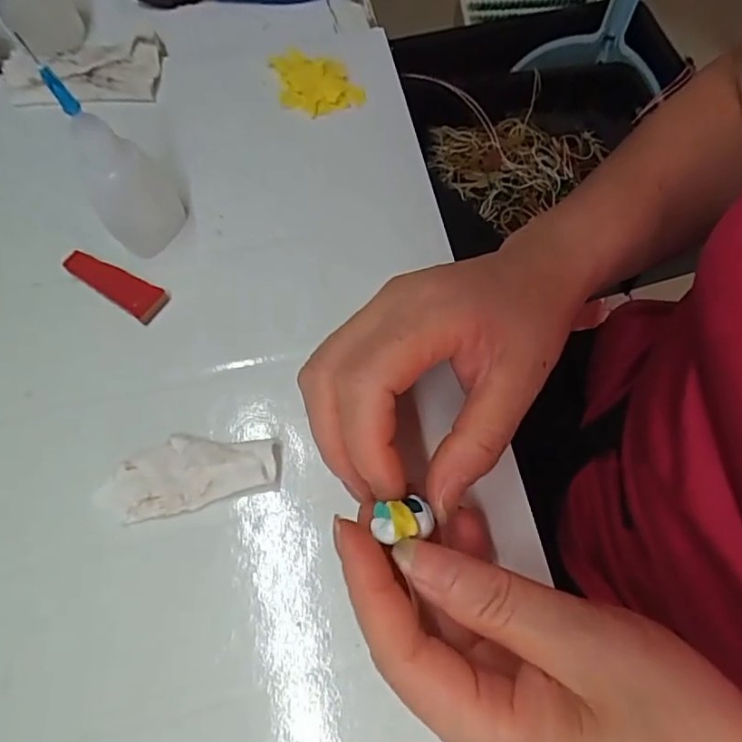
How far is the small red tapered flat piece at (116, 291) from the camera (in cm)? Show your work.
Opposite edges: (73, 251), (160, 312)
Real size ≈ 5.0 cm
Apparent size = √((160 − 73)² + (312 − 251)²) = 106 px
Focal length ≈ 560 px
Distance from the camera = focal length × real size ÷ apparent size = 560 × 5.0 ÷ 106 = 26.4 cm
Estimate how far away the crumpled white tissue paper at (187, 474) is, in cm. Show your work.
Opposite edges: (96, 496), (280, 450)
Real size ≈ 8.0 cm
Apparent size = √((280 − 96)² + (496 − 450)²) = 190 px
Distance from the camera = focal length × real size ÷ apparent size = 560 × 8.0 ÷ 190 = 23.6 cm
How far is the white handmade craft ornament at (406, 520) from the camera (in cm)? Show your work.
Opposite edges: (370, 522), (435, 521)
Real size ≈ 2.1 cm
Apparent size = √((435 − 370)² + (522 − 521)²) = 65 px
Distance from the camera = focal length × real size ÷ apparent size = 560 × 2.1 ÷ 65 = 18.1 cm
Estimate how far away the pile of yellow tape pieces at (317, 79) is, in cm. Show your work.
Opposite edges: (279, 93), (365, 93)
Real size ≈ 4.7 cm
Apparent size = 365 − 279 = 86 px
Distance from the camera = focal length × real size ÷ apparent size = 560 × 4.7 ÷ 86 = 30.6 cm
